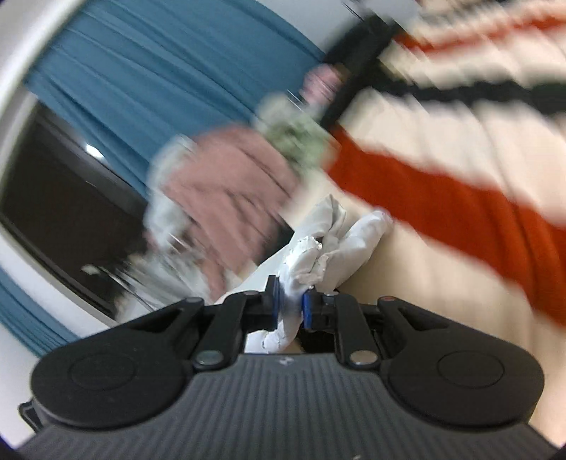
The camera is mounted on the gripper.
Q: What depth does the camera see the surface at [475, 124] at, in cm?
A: Looks like 24.5 centimetres.
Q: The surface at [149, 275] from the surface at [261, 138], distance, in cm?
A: Roughly 101.5 centimetres in a straight line.
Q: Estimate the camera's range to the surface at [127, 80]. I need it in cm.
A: 121.8 centimetres.
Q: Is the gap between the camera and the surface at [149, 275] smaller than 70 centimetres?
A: no
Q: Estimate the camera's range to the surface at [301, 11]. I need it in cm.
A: Depth: 123.9 centimetres.
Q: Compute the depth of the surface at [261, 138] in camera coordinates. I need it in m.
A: Looks like 1.054 metres.
